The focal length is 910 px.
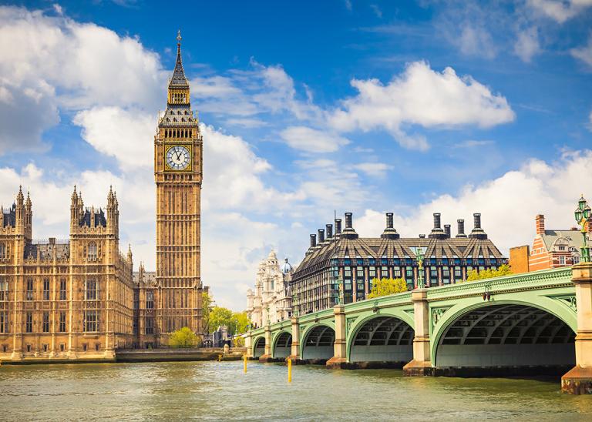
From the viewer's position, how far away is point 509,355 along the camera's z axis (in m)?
66.3

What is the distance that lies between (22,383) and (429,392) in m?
37.2

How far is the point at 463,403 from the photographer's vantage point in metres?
47.3

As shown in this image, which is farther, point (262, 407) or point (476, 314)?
point (476, 314)

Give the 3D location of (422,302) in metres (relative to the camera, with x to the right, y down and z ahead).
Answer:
(8.84, 6.37, 63.06)

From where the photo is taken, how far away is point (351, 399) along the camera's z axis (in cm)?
5222

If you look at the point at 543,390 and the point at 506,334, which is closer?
the point at 543,390

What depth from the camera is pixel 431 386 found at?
184 feet

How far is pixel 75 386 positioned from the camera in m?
69.2

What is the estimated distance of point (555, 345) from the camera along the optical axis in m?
66.6

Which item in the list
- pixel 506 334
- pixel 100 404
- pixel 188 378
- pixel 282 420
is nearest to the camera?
pixel 282 420

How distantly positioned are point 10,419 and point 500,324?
112ft

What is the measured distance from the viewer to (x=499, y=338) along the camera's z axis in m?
65.8

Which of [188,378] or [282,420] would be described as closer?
[282,420]

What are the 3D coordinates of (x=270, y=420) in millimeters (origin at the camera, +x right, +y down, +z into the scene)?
(-1219, 9915, 42719)

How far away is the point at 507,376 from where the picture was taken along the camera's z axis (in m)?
64.9

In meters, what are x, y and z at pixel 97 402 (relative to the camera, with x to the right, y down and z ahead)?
(-11.77, 11.36, 53.69)

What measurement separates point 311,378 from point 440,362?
1250cm

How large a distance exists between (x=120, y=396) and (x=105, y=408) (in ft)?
26.3

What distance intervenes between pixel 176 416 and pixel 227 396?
40.2 feet

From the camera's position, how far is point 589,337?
145ft

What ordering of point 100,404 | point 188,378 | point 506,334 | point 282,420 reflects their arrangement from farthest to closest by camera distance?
point 188,378, point 506,334, point 100,404, point 282,420

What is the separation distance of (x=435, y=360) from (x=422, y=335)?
2196 millimetres
